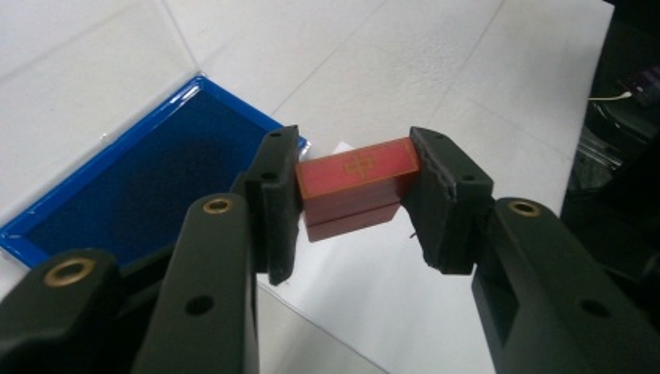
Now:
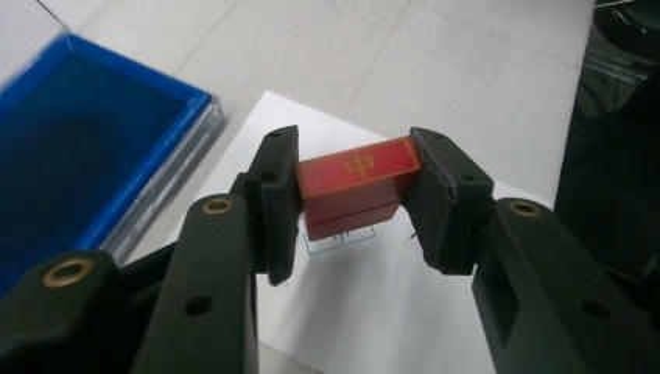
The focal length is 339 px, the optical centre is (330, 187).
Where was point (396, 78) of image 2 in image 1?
hidden
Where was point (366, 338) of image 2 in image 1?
[408, 343]
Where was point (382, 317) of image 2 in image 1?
[420, 328]
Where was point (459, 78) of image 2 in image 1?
[485, 154]
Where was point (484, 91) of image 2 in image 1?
[502, 167]
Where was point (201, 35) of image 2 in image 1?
[291, 88]
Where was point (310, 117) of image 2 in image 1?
hidden
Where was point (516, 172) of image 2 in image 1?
hidden
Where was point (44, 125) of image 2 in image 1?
[179, 144]
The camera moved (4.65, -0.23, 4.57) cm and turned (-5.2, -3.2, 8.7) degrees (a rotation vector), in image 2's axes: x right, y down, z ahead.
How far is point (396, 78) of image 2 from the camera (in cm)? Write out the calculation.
Same point in image 1: hidden, so can't triangulate
Estimated depth ≈ 18.5 cm
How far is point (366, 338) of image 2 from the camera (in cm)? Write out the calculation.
Same point in image 1: (408, 343)
Lens distortion: small
With the camera's turn undone = (408, 343) rotated by (5.2, 3.2, -8.7) degrees = (445, 295)
Parallax in x = 445 − 366 = 79 px
Pixels from centre = 445 − 330 = 115 px
Depth = (focal length × move right − pixels from centre × move ahead) / parallax = (339 × 4.65 − 115 × 4.57) / 79 = (1576.35 − 525.55) / 79 = 1050.8 / 79 = 13.3 cm
